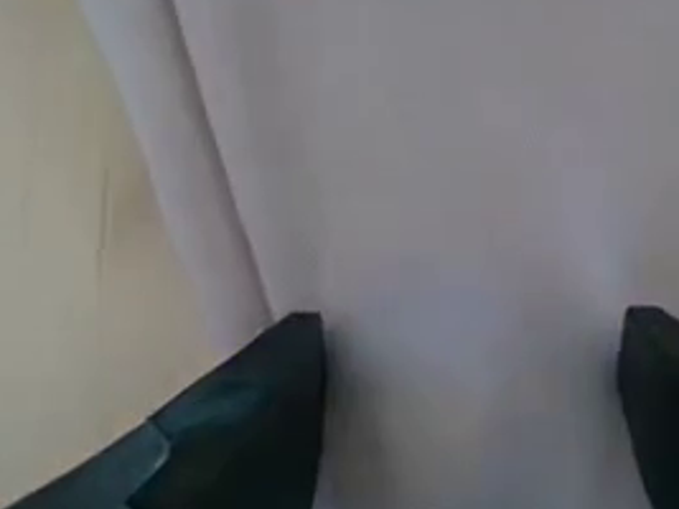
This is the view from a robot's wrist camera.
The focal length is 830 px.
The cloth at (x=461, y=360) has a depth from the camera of 11.2 centimeters.
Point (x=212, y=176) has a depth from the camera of 11.6 centimeters.
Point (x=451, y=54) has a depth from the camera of 11.9 centimeters.
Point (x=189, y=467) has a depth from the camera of 6.7 centimeters.
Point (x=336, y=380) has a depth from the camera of 11.2 centimeters.
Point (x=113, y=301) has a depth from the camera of 10.9 centimeters.
